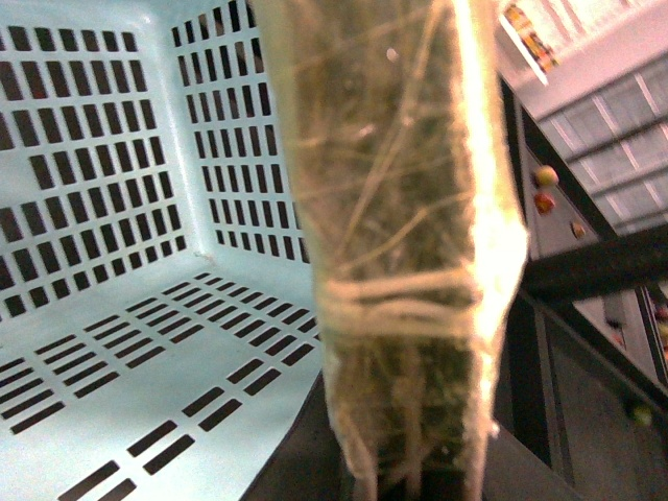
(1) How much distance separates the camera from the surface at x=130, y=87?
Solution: The photo places the surface at x=130, y=87 at a depth of 28.8 cm.
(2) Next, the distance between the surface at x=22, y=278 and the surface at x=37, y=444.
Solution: The segment joining the surface at x=22, y=278 and the surface at x=37, y=444 has a length of 11.5 cm.
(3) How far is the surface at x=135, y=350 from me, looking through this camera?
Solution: The depth of the surface at x=135, y=350 is 26.1 cm.
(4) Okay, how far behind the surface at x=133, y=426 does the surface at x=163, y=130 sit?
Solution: The additional distance from the camera to the surface at x=163, y=130, beyond the surface at x=133, y=426, is 10.2 cm.
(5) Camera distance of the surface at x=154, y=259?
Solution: The camera's distance to the surface at x=154, y=259 comes out to 32.9 cm.
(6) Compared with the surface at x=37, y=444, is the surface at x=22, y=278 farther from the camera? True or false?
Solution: True
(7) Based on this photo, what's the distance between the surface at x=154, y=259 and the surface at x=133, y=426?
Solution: The real-world distance between the surface at x=154, y=259 and the surface at x=133, y=426 is approximately 15.1 cm.
